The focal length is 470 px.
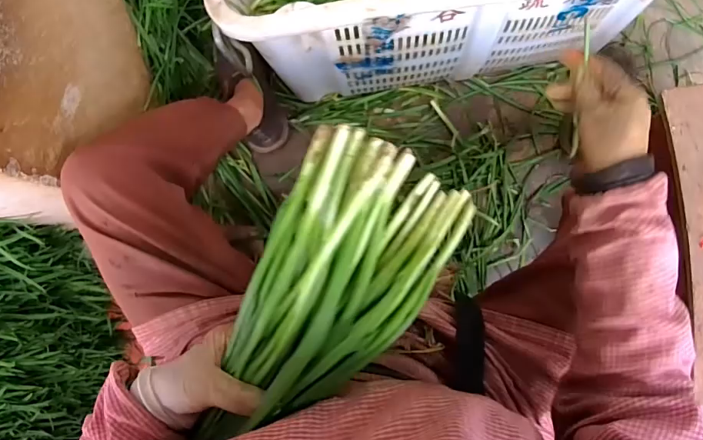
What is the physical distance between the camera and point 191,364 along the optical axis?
0.307 metres

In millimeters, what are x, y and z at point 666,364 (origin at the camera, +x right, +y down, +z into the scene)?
(236, 119, 287)

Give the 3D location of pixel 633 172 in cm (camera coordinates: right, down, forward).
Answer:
(20.3, -2.7, 29.5)

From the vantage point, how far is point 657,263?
296mm

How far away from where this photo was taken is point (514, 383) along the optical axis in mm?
427

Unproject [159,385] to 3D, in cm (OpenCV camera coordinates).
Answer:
(-13.4, 12.2, 30.2)

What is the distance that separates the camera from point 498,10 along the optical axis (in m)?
0.521

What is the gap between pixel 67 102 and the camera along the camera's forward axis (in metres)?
0.502

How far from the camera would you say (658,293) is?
295 mm

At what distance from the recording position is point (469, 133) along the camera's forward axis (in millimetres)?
817

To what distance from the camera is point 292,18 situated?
464mm

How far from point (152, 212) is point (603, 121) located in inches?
16.43

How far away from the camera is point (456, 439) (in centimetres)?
21.4
